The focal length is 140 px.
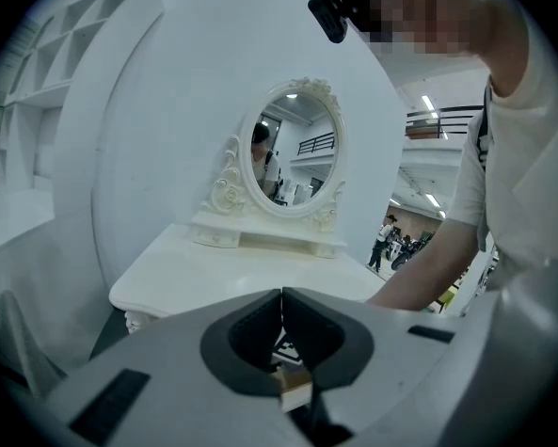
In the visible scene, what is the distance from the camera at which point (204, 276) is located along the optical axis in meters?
0.352

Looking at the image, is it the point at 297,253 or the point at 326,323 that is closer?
the point at 326,323

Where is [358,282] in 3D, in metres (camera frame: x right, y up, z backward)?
(0.333, -0.250, -0.528)

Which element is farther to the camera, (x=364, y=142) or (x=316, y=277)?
(x=364, y=142)

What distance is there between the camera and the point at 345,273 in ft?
1.934

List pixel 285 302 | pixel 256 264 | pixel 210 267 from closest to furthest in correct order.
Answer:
pixel 285 302
pixel 210 267
pixel 256 264

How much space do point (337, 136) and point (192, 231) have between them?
818 mm

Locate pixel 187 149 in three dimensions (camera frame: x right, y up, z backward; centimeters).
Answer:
(-38.0, 30.7, -49.2)

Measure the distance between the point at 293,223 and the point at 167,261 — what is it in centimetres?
55.1

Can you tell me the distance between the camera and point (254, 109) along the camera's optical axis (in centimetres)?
48.9

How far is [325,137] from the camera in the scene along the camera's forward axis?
667 millimetres

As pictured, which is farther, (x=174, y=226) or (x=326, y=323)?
(x=174, y=226)

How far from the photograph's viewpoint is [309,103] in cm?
56.9

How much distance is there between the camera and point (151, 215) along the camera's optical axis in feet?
1.715

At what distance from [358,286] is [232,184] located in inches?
25.90

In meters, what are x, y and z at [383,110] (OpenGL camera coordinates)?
(0.731, 0.785, -0.695)

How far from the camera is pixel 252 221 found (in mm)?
626

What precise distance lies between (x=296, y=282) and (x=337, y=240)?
415mm

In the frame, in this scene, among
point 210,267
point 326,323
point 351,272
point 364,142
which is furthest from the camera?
point 364,142

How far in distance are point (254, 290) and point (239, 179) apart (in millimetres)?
427

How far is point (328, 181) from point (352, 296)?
56.4 centimetres

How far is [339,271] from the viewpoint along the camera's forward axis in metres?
0.596

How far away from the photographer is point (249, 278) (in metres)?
0.405
